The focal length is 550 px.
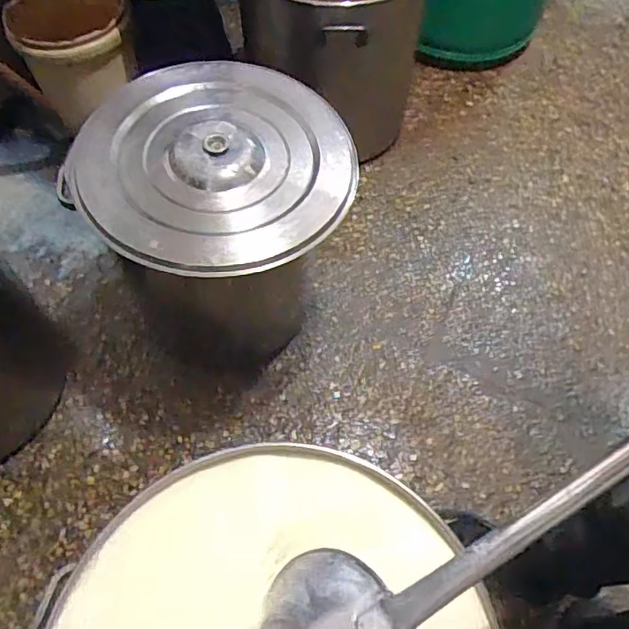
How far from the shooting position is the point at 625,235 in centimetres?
151.3

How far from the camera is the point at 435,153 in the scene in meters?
1.644

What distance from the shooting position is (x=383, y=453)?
3.947 feet

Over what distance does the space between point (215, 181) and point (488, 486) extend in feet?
2.734

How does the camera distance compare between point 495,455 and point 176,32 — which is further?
point 176,32

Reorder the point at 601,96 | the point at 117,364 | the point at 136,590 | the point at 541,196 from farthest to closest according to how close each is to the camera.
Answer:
the point at 601,96 > the point at 541,196 > the point at 117,364 > the point at 136,590

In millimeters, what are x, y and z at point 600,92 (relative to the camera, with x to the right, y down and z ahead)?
(940, -731, 1798)

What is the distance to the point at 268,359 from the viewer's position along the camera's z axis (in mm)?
1320

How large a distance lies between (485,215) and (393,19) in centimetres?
68.3

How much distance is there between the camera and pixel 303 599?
1.731ft

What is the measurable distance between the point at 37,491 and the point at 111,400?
236 millimetres

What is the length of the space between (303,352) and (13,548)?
731 millimetres

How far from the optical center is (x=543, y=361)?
131.5 cm

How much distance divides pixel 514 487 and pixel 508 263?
59.5 cm

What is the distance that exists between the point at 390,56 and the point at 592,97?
67.1cm

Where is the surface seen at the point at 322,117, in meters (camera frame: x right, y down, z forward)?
(0.016, -0.373, 1.037)

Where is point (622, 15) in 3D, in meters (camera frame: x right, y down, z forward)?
(1.151, -1.118, 2.044)

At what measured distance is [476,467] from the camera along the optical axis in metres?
1.187

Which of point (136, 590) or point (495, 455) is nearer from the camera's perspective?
point (136, 590)

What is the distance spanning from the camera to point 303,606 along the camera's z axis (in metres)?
0.518

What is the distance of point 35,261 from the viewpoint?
1438 mm

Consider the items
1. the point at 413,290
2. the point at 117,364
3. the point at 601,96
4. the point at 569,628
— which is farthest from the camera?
the point at 601,96

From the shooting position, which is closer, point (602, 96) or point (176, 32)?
point (176, 32)
